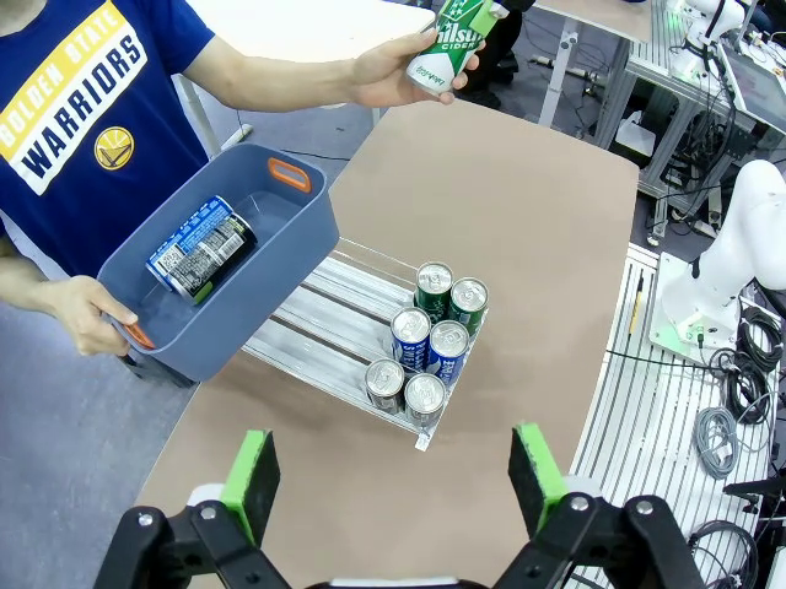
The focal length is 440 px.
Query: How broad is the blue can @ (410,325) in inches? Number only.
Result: 1.7
